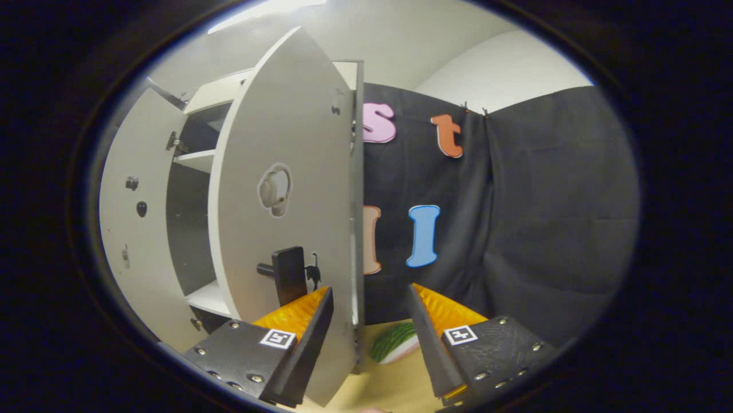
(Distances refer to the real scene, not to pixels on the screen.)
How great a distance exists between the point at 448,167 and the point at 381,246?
543mm

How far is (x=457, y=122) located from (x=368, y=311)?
1245 millimetres

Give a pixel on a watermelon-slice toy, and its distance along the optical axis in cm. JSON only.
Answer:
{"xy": [392, 342], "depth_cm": 54.3}

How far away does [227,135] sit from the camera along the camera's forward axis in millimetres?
79

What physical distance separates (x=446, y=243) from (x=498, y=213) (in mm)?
393

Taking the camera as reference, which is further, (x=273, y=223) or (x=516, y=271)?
(x=516, y=271)

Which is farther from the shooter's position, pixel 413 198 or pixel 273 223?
pixel 413 198

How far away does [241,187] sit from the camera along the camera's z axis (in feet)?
0.49

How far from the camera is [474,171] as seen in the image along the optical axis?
86.8cm

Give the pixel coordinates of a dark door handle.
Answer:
(286, 275)

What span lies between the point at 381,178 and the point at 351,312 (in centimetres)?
58.1

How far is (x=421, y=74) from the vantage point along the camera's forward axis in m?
1.59

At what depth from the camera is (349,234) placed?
33.0 centimetres

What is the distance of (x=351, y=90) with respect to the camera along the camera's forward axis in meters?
0.34

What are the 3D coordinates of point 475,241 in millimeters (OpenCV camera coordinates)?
(602, 191, 881)

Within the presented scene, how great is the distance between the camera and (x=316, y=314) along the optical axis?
93 millimetres

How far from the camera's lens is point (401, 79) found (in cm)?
175.4

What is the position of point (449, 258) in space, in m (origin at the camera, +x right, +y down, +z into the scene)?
(0.423, 0.277, 0.850)
